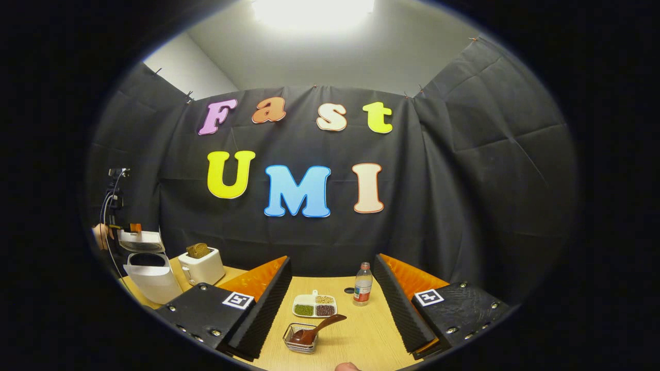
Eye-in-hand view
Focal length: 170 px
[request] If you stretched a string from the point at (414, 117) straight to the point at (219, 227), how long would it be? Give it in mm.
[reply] Approximately 1527 mm.
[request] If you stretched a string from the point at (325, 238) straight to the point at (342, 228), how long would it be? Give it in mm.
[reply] Approximately 107 mm.
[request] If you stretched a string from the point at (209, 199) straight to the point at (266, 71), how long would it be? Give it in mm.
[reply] Approximately 2289 mm.
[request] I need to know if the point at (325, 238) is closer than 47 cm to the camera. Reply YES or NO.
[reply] NO
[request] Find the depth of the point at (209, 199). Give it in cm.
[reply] The camera is 81.6 cm from the point at (209, 199).
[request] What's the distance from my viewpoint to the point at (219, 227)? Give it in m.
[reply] Estimated at 0.817 m.
